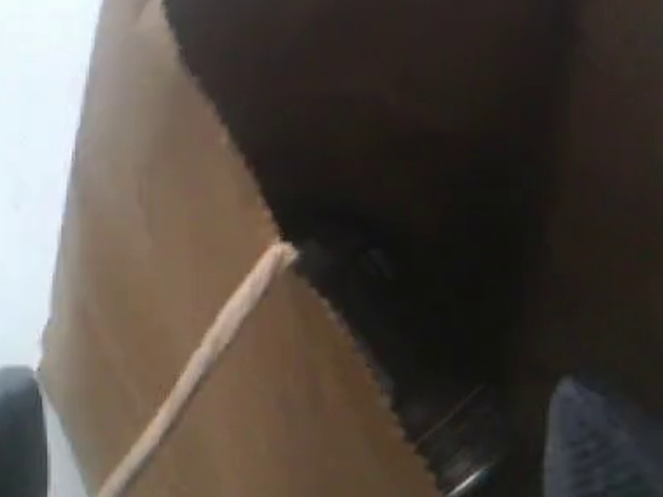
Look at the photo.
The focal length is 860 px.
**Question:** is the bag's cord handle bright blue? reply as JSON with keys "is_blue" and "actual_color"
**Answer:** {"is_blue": false, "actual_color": "light tan"}

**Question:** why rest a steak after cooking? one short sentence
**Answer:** Resting helps the meat keep more of its juices when it's cut.

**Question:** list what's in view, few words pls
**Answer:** Brown paper bag, twisted cord handle, dark shiny item inside, gripper fingertips

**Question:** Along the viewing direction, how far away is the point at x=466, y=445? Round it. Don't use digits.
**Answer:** Ten centimetres.

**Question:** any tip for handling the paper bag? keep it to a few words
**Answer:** Grip gently, paper tears easily

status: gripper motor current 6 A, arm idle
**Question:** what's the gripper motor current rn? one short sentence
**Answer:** The gripper motor current is 6 A.

